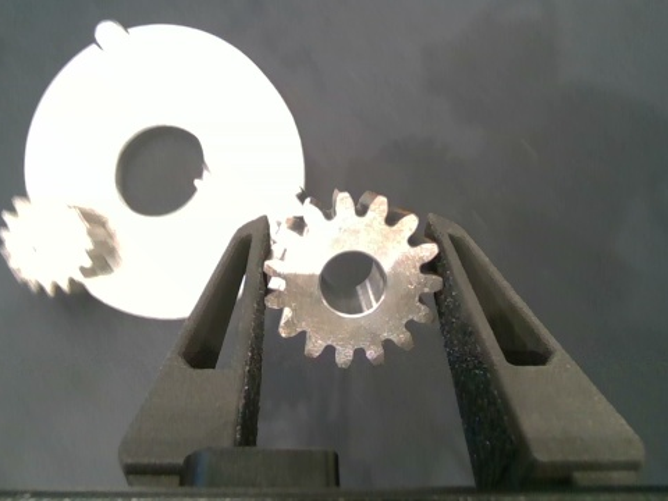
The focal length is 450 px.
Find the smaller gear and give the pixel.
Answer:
[354, 279]

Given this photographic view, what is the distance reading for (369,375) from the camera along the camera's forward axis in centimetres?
22.1

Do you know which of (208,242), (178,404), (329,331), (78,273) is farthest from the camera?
(208,242)

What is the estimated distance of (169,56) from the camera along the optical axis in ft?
0.687

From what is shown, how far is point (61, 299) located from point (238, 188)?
0.111m

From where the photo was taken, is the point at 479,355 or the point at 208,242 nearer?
the point at 479,355

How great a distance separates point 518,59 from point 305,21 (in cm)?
10.4

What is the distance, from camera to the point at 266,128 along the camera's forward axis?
214mm

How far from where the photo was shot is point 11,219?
192 mm

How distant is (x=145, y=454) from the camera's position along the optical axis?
62 millimetres

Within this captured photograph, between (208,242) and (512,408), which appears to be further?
(208,242)

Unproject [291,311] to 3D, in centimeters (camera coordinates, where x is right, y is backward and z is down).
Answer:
(-1.0, -10.4, 1.4)

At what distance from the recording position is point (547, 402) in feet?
0.235

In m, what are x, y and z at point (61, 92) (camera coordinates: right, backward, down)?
(-0.134, -0.212, -0.078)

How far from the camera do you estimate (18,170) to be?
0.227 meters

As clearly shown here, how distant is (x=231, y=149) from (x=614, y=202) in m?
0.181

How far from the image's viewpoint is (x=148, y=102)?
8.42 inches

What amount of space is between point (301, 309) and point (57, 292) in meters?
0.183
